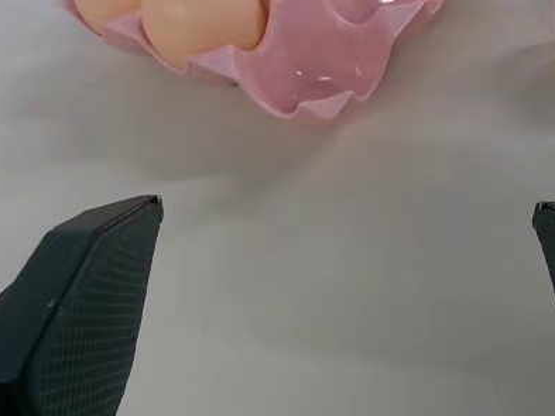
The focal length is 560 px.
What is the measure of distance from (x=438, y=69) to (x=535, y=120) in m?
0.043

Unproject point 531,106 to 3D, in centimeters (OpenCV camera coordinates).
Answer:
(8.7, -3.5, 18.5)

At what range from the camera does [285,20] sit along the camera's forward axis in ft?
0.583

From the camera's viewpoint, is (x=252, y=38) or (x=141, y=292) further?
(x=252, y=38)

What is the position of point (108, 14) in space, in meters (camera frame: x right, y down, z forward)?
(-0.058, -0.066, 0.189)

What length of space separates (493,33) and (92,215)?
18.1 cm

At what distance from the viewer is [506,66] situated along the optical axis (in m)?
0.199

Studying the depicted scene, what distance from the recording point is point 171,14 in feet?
0.553

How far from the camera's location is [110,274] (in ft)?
0.258

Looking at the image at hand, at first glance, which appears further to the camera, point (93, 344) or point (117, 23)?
point (117, 23)

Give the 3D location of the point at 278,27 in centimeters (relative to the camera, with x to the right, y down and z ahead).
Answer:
(0.0, -5.9, 17.8)

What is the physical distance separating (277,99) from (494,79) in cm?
8.1

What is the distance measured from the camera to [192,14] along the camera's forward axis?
168 mm

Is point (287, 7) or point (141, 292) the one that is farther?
point (287, 7)

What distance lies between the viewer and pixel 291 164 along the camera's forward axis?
7.74 inches

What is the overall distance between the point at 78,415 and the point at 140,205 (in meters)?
0.039

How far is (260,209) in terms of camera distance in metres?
0.187

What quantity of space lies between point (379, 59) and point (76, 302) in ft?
0.456

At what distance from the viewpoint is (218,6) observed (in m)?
0.169

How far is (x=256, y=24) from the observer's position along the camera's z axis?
7.04 inches
